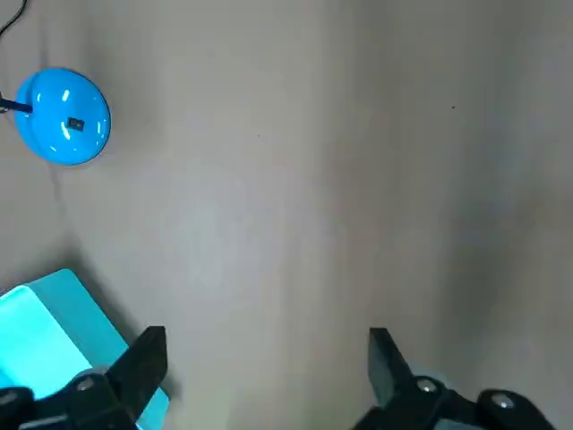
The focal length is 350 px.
Question: Tell me which way, left or right, the TCP should go for the screw seen at x=500, y=399.
Answer: right

Question: What is the depth value of the screw seen at x=500, y=399? Report lengths in centimetres.
Answer: 8.9 cm

